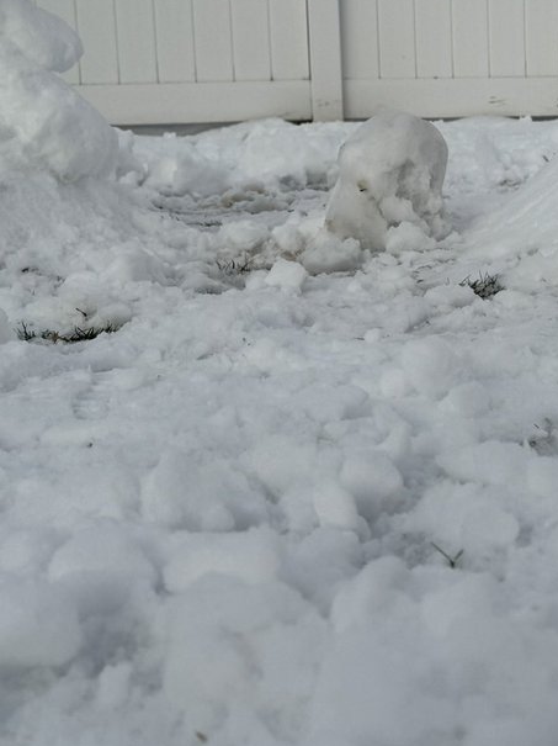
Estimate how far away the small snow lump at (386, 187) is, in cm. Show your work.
Edge pixels: (384, 110), (383, 246)
Physical size: about 31.8 cm
Apparent size = sqrt((384 - 383)^2 + (246 - 110)^2) = 136 px
Focal length: about 1300 px
Depth = focal length * physical size / apparent size = 1300 * 31.8 / 136 = 304.0 cm
